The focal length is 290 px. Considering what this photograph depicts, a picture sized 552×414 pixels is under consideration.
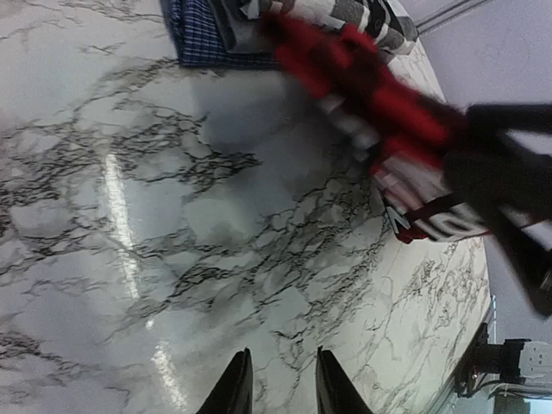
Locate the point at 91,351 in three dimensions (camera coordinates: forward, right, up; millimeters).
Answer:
(134, -113, -82)

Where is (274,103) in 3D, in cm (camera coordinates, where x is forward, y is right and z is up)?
(25.1, -0.6, 9.9)

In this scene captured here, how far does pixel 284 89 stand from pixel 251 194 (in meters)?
0.114

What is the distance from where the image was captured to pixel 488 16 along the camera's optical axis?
1.528ft

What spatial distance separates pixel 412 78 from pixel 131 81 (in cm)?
48.4

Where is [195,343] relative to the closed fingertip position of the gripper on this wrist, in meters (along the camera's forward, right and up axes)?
(0.081, -0.058, -0.034)

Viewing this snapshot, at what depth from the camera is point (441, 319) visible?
0.377 m

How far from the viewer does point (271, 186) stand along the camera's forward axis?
0.232 meters

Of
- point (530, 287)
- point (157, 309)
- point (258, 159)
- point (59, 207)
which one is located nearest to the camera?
point (530, 287)

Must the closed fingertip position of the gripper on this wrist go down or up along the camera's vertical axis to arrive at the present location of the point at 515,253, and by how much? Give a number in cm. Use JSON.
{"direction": "up", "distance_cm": 3.7}

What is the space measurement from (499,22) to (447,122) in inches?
27.06

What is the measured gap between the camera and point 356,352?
259 mm

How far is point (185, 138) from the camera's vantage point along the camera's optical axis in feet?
0.642

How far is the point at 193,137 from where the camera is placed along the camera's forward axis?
0.654 feet

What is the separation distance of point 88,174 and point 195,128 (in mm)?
84

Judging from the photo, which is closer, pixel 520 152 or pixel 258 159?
pixel 520 152

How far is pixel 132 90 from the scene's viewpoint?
0.575 feet

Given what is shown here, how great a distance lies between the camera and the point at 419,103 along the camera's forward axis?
11.7 centimetres

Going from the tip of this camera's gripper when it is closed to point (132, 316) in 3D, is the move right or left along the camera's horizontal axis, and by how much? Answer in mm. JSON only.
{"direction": "left", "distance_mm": 92}

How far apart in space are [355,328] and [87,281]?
0.766ft

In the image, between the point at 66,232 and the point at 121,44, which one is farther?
the point at 121,44

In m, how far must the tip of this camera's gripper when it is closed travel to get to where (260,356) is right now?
0.121

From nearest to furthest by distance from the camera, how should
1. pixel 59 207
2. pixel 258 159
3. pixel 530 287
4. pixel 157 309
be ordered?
pixel 530 287
pixel 59 207
pixel 157 309
pixel 258 159

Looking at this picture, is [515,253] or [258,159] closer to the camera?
[515,253]

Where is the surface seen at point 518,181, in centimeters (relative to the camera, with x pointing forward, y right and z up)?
(7.4, 7.8, 1.0)

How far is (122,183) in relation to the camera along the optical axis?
0.165 m

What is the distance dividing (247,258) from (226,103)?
0.402ft
